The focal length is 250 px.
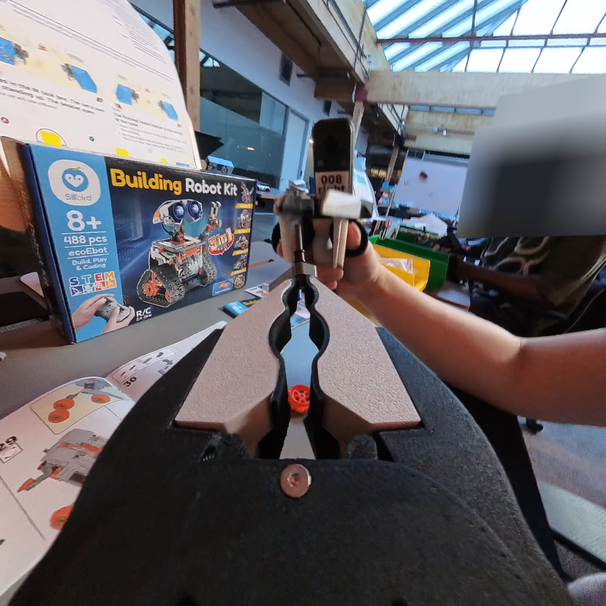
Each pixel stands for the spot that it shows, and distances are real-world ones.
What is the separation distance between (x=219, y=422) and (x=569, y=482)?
173.8 cm

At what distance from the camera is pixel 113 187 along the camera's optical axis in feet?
0.970

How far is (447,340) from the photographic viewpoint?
337mm

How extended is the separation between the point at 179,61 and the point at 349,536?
3.675 metres

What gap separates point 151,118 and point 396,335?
0.539 meters

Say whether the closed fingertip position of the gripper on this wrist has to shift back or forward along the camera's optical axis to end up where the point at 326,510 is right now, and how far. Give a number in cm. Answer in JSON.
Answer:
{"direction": "back", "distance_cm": 10.7}

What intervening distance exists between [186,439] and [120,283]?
36.1cm

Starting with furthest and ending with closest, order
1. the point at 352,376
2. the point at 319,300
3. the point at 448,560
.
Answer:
the point at 319,300 > the point at 352,376 > the point at 448,560

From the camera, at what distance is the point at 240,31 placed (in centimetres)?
422.9

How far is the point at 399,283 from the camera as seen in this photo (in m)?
0.341

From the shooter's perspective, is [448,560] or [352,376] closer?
[448,560]

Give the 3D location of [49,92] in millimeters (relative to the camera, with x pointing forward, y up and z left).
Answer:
(323, 267, 321)

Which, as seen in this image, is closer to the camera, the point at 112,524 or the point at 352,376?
the point at 112,524

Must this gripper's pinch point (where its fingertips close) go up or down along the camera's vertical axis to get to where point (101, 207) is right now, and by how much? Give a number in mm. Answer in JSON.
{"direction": "up", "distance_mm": 96}

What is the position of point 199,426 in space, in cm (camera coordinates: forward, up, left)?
(6.4, -3.1, 2.6)

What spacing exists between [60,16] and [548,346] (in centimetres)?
75.2

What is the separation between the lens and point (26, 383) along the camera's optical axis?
10.39 inches

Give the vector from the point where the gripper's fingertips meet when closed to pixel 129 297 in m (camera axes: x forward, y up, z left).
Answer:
(0.208, -0.007, 0.246)

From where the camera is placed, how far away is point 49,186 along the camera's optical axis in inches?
9.91

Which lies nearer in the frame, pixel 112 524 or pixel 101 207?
pixel 112 524

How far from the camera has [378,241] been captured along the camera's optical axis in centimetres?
105.3

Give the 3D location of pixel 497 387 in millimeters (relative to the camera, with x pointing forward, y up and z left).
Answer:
(326, -108, -249)

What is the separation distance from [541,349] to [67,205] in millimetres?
571

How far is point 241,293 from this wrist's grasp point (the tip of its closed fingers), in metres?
0.417

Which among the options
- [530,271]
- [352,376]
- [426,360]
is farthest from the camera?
[530,271]

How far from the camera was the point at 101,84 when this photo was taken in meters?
0.370

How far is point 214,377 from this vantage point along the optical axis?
0.076 meters
